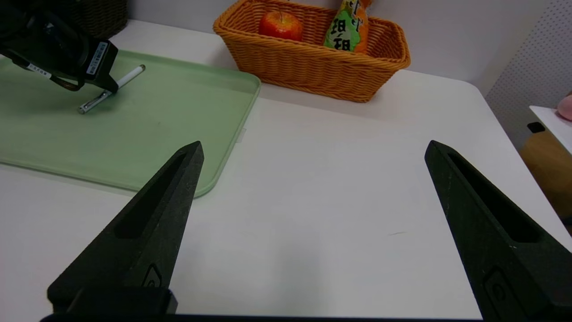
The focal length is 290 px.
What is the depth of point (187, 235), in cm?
26.7
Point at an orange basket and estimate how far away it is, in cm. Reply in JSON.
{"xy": [298, 65], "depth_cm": 43.4}
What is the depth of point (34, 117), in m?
0.350
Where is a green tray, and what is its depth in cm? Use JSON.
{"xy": [183, 104], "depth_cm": 41.0}
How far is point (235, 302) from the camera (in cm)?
22.9
